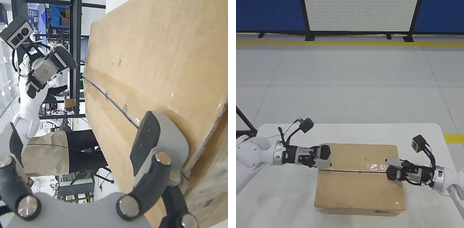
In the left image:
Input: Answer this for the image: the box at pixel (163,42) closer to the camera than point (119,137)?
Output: yes
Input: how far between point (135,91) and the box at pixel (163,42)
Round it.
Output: That's roughly 5 cm.
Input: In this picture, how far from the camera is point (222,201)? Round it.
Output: Around 14 cm.
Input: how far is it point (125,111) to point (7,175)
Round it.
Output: ~13 cm
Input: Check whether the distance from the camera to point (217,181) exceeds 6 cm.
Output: yes
